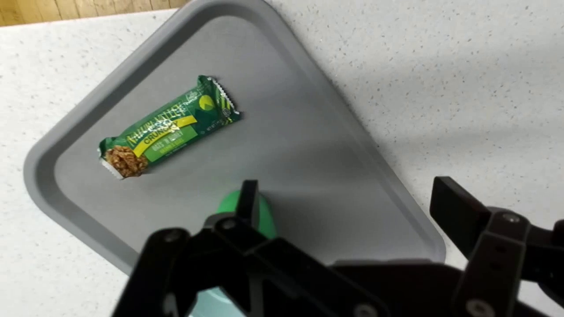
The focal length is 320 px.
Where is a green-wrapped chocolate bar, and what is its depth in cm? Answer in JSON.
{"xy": [200, 111], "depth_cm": 29.9}
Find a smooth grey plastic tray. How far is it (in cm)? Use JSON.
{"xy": [300, 146], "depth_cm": 33.7}
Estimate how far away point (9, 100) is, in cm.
30.5
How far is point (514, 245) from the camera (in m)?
0.096
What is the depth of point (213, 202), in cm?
36.0
